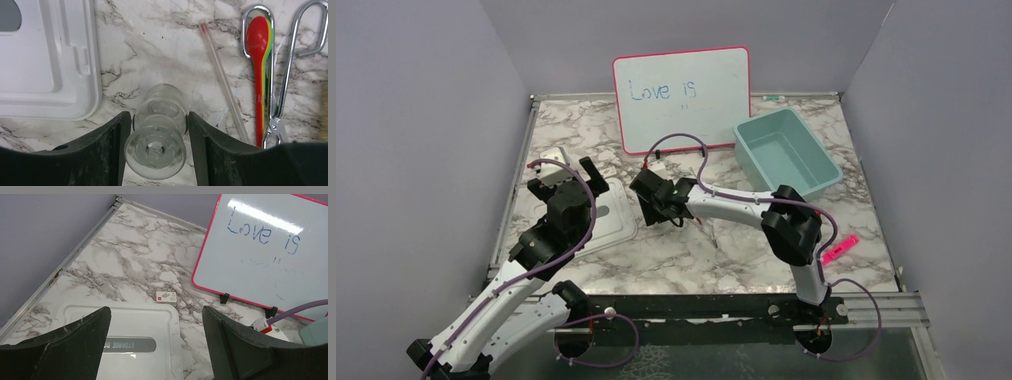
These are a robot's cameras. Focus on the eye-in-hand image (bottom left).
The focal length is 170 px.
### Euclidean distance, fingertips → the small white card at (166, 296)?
Approximately 30.2 cm.

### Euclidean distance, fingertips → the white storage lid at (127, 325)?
Approximately 27.0 cm.

